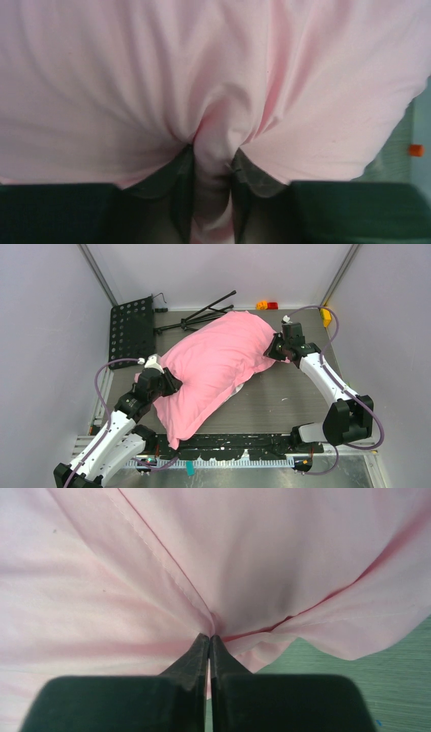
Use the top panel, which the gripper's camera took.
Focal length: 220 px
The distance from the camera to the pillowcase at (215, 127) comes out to 5.0in.
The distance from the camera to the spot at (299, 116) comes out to 6.8in.
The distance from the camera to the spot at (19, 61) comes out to 4.6in.
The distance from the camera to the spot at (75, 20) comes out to 4.7in.
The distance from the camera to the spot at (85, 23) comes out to 4.7in.
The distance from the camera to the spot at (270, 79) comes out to 6.2in.
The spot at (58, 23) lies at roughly 4.7in from the camera.
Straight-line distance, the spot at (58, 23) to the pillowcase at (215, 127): 4.1in.
